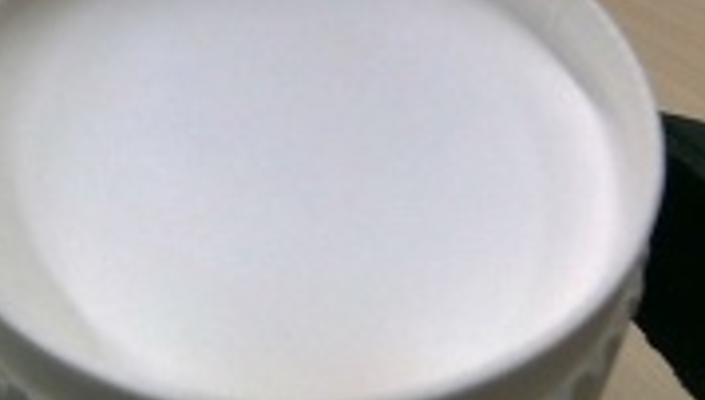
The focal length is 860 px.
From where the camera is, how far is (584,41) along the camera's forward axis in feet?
0.258

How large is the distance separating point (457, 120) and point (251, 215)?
2.0cm

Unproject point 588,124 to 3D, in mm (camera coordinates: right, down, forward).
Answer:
(20, -7, 77)

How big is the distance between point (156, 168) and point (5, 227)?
0.041 feet

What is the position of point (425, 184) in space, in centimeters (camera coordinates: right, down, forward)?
(0.6, -0.1, 7.1)

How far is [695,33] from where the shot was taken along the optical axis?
42.6 cm

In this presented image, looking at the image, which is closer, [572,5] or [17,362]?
[17,362]

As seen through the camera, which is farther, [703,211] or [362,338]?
[703,211]

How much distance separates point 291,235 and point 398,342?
0.036 feet

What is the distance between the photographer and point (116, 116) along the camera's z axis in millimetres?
68

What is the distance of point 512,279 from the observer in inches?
2.67

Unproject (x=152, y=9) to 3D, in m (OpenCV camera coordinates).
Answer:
(-0.018, -0.017, 0.074)

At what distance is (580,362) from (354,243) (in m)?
0.018

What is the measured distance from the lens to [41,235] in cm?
6.2

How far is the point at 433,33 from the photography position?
0.079 metres

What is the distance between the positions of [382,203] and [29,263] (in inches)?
1.08

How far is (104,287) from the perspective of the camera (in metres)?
0.061

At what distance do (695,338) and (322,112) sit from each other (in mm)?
43

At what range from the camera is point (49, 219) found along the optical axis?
0.207ft

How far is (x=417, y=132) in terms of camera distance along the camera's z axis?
0.074 meters
